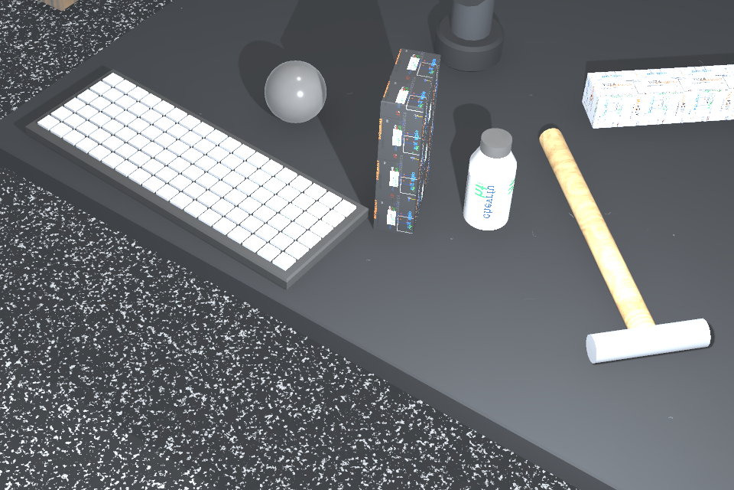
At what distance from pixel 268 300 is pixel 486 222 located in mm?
234

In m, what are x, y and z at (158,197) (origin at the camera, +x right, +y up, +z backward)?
(-0.208, 0.047, -1.275)

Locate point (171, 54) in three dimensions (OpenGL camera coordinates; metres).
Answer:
(-0.225, 0.218, -1.465)

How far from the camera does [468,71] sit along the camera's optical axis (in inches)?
57.49

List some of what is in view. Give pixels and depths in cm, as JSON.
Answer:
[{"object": "hammer", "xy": [616, 274], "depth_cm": 121.0}, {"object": "ball", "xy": [295, 91], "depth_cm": 133.9}]

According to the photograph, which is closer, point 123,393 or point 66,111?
point 66,111

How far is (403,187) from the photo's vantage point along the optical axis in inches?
48.28

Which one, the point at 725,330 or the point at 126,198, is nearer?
the point at 725,330

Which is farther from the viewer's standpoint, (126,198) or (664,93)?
(664,93)

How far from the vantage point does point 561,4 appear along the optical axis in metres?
1.566

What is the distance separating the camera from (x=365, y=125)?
1.388 m

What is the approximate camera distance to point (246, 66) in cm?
145.4

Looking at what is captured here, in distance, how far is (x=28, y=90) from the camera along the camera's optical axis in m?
2.618

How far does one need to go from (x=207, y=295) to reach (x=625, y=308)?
1.174 metres

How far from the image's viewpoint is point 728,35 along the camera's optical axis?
1533 millimetres

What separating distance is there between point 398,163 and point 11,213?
134.7cm

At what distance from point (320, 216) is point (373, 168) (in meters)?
0.108

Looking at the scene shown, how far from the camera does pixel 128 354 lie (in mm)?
2136
